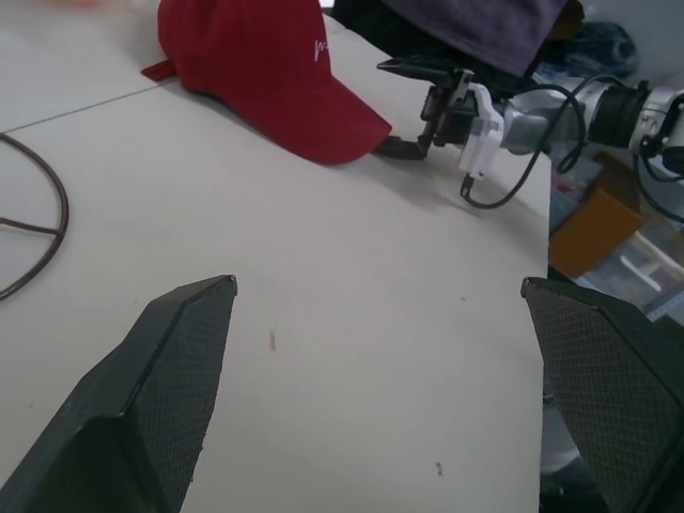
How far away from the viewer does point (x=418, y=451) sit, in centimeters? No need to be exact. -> 23
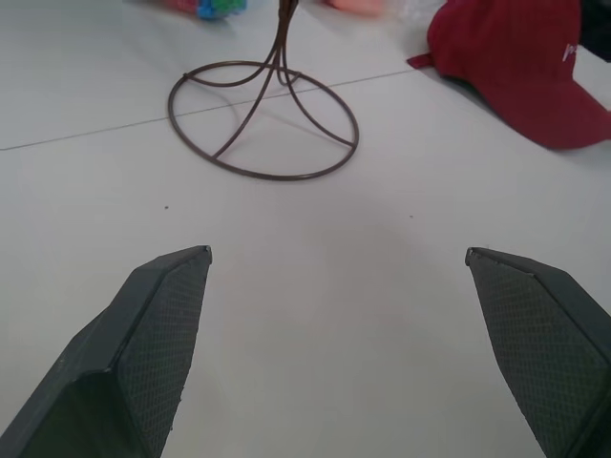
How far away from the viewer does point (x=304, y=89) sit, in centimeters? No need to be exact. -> 34
